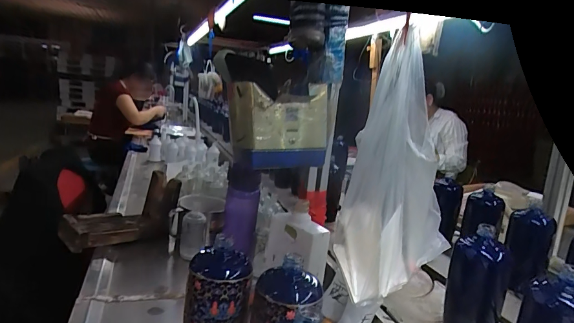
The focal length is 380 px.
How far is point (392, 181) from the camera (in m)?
0.461
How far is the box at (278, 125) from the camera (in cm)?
65.0
